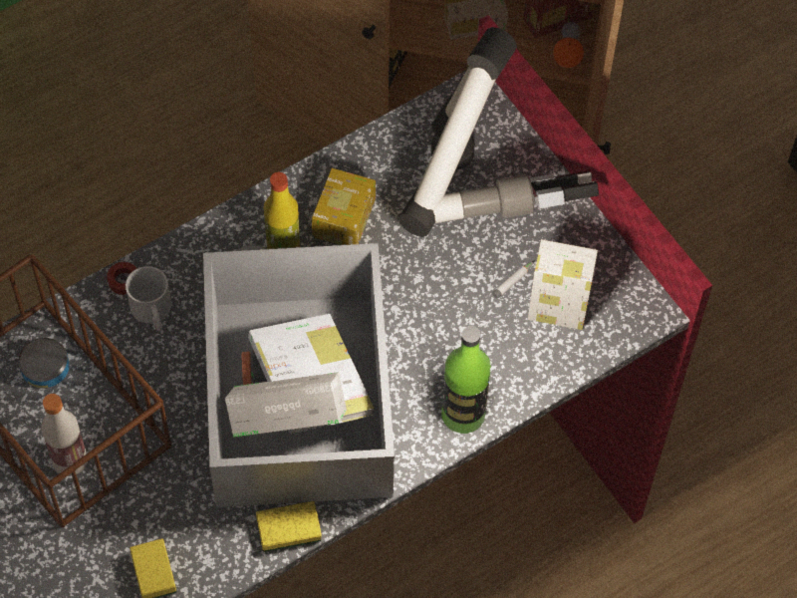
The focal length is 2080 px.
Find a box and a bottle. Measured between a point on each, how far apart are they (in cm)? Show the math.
Box: at (286, 404), depth ≈ 341.8 cm
Bottle: at (466, 384), depth ≈ 343.2 cm
Difference across the image ≈ 29.8 cm
Depth difference = 343.2 − 341.8 = 1.4 cm
Straight-line distance = √(difference across the image² + depth difference²) = √(29.8² + 1.4²) = 29.8 cm
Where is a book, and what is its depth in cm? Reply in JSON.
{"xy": [311, 358], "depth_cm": 354.4}
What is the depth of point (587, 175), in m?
3.718
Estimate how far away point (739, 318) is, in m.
4.770
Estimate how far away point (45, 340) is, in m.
3.634
